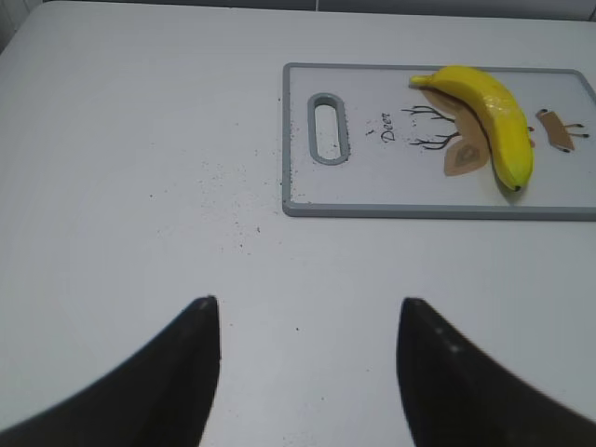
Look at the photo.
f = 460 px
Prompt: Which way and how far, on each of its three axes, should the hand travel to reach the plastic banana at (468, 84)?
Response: right by 17.3 cm, then up by 2.7 cm, then forward by 40.2 cm

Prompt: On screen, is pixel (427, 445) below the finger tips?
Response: yes

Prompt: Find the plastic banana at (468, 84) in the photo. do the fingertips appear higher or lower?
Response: lower

